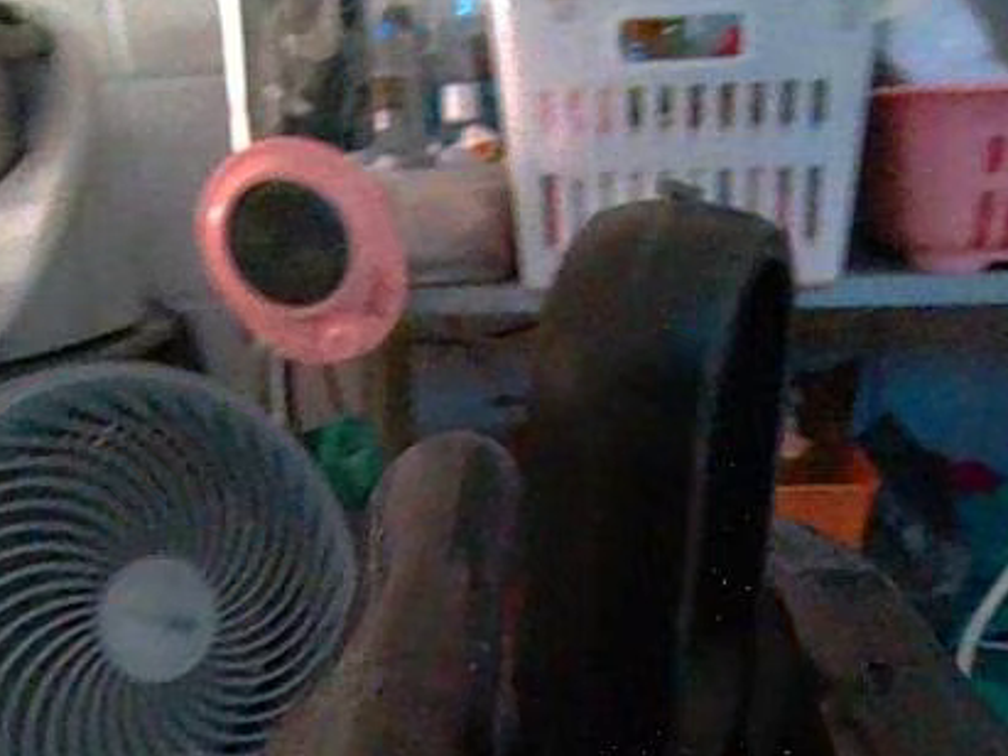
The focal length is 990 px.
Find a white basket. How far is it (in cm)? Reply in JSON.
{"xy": [754, 128], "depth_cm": 61.7}
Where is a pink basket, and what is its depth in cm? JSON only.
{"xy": [984, 177], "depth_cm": 65.0}
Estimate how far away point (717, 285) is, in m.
0.065
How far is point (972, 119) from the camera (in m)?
0.632
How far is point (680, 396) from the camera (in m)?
0.062
